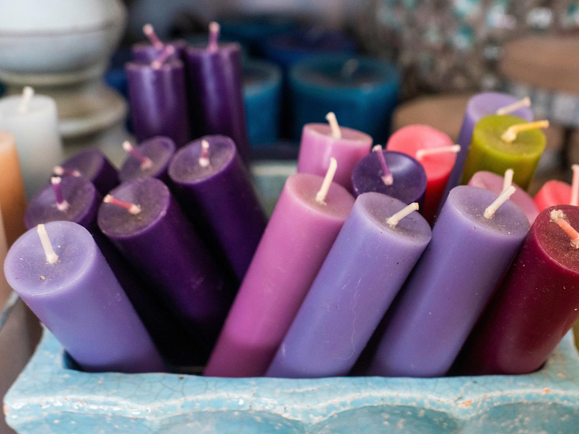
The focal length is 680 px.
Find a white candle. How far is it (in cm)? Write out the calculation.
Position in the image: (33, 137)
Endpoints: (22, 96), (44, 185)
Size in pixels = √((44 - 22)² + (185 - 96)²) = 92 px
True size ≈ 5.9 cm
Depth = focal length · true size / size in pixels = 680 · 5.9 / 92 = 43.6 cm
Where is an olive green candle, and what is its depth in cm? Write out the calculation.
Position in the image: (504, 149)
Endpoints: (470, 148), (542, 150)
Size in pixels = √((542 - 470)² + (150 - 148)²) = 72 px
True size ≈ 3.9 cm
Depth = focal length · true size / size in pixels = 680 · 3.9 / 72 = 36.8 cm
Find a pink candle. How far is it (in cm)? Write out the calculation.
Position in the image: (280, 274)
Endpoints: (228, 376), (334, 160)
Size in pixels = √((334 - 228)² + (376 - 160)²) = 241 px
True size ≈ 12.6 cm
Depth = focal length · true size / size in pixels = 680 · 12.6 / 241 = 35.6 cm
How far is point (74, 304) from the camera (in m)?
0.313
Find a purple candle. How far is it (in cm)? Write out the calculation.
Position in the image: (451, 283)
Endpoints: (397, 375), (511, 187)
Size in pixels = √((511 - 397)² + (375 - 187)²) = 220 px
True size ≈ 10.6 cm
Depth = focal length · true size / size in pixels = 680 · 10.6 / 220 = 32.8 cm
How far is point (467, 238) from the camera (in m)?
0.310
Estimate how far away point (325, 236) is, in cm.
33.5
